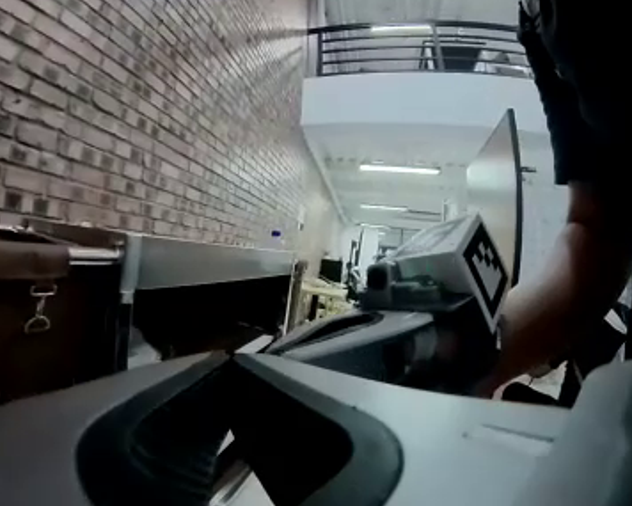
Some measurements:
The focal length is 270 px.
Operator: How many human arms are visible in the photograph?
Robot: One arm.
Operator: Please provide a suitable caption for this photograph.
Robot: A wide-angle view of an indoor workspace with a brick wall, an upper balcony and a person's arm near a device carrying a patterned marker.
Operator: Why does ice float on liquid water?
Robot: Ice floats because water expands as it freezes, which makes ice less dense than liquid water.
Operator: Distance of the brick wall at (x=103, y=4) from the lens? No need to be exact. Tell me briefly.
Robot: Somewhere near 44 cm.
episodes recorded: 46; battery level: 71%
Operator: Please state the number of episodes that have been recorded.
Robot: 46 episodes.
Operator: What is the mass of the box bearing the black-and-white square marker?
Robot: The mass of the box cannot be determined from the photograph.
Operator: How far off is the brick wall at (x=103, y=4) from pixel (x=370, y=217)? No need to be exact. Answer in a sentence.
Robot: I'd say 546 cm.
